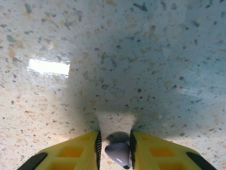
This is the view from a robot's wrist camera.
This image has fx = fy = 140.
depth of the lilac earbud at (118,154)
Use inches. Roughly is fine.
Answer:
3in
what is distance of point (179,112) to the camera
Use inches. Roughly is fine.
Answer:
3in
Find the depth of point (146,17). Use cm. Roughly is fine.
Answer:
5cm
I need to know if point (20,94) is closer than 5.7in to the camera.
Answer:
yes
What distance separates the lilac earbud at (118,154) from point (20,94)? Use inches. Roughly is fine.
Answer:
3in
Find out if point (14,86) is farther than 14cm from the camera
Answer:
no
